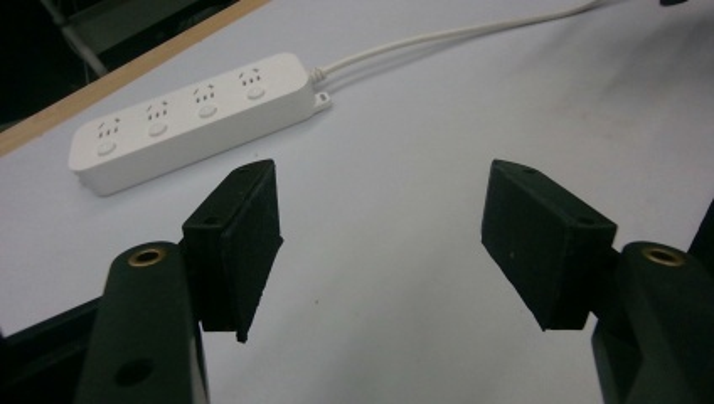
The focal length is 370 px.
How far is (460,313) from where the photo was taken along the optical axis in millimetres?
198

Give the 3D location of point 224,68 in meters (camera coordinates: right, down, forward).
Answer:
(-0.147, -0.149, 0.404)

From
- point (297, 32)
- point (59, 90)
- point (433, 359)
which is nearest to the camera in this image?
point (433, 359)

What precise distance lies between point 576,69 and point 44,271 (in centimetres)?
44.7

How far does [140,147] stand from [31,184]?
0.141 meters

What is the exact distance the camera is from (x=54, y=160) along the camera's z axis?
1.141 ft

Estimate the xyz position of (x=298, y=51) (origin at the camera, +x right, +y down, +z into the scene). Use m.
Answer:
(-0.064, -0.166, 0.400)

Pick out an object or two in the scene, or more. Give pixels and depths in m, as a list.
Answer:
- power strip (191,118): 0.299 m

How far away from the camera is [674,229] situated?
206mm

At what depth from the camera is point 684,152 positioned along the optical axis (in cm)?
23.7

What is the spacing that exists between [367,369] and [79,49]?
5.839ft

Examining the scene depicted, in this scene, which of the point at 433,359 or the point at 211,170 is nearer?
the point at 433,359

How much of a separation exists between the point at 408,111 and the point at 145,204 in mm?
227

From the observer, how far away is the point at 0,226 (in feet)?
0.999

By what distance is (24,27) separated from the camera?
4.507ft

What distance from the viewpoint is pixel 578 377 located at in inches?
6.68

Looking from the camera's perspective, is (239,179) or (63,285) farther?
(63,285)

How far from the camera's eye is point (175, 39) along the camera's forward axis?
52.0cm
